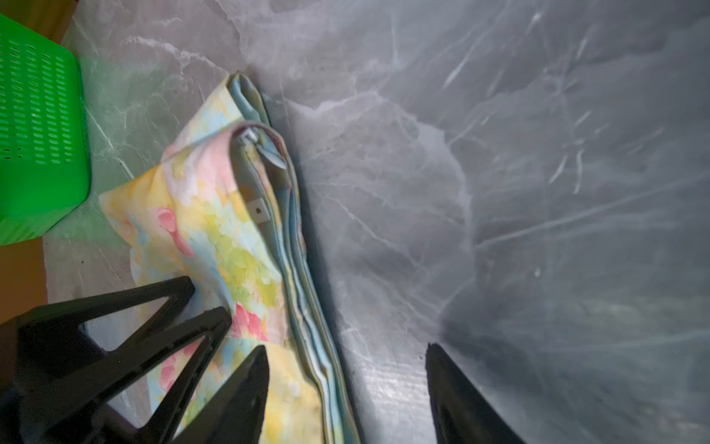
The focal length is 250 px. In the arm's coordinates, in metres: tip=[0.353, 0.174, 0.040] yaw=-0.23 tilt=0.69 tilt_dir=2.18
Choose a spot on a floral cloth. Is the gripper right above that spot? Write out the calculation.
Floral cloth: pixel (205, 218)
Where the gripper would land: (380, 328)
Gap right in the picture ~ -0.090 m
Gap up in the picture ~ 0.048 m
Picture right, in the arm's axes = (cos(yaw), sin(yaw)) = (cos(-0.23), sin(-0.23)) = (0.974, -0.228)
Picture up, in the arm's axes = (-sin(yaw), cos(yaw)) = (0.228, 0.974)
Move = gap right * picture right + gap up * picture up = -0.090 * (0.974, -0.228) + 0.048 * (0.228, 0.974) = (-0.077, 0.067) m
Target = tip + move = (0.353, 0.174) + (-0.077, 0.067) = (0.276, 0.241) m
Distance to move = sqrt((-0.077)**2 + 0.067**2) = 0.102 m
Lined up (within 0.02 m)? 0.102 >= 0.02, so no
